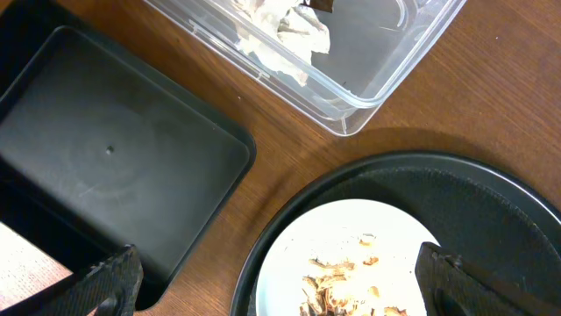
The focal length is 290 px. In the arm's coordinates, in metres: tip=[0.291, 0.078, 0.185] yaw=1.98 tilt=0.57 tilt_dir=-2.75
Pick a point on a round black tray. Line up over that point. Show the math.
Round black tray: at (492, 220)
Going straight down, the gripper lands at: (278, 214)
Error right in the picture ≈ 0.218 m
Error up in the picture ≈ -0.006 m
Picture right, in the arm's axes = (cos(yaw), sin(yaw)) = (cos(1.98), sin(1.98)) = (-0.398, 0.917)
Picture up, in the arm's axes = (-sin(yaw), cos(yaw)) = (-0.917, -0.398)
Move = error right × picture right + error up × picture up = 0.218 × (-0.398, 0.917) + (-0.006) × (-0.917, -0.398) = (-0.081, 0.202) m
Target = tip + move = (0.291, 0.078) + (-0.081, 0.202) = (0.210, 0.280) m
Distance to move = √((-0.081)² + 0.202²) = 0.218 m
Already lined up (within 0.02 m)? 0.218 ≥ 0.02, so no
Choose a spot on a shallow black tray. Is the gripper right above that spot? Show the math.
Shallow black tray: at (127, 161)
Going straight down, the gripper lands at: (278, 214)
Error right in the picture ≈ -0.154 m
Error up in the picture ≈ 0.052 m
Picture right, in the arm's axes = (cos(yaw), sin(yaw)) = (cos(1.98), sin(1.98)) = (-0.398, 0.917)
Picture up, in the arm's axes = (-sin(yaw), cos(yaw)) = (-0.917, -0.398)
Move = error right × picture right + error up × picture up = -0.154 × (-0.398, 0.917) + 0.052 × (-0.917, -0.398) = (0.014, -0.162) m
Target = tip + move = (0.291, 0.078) + (0.014, -0.162) = (0.305, -0.084) m
Distance to move = √(0.014² + (-0.162)²) = 0.163 m
Lined up (within 0.02 m)? 0.163 ≥ 0.02, so no
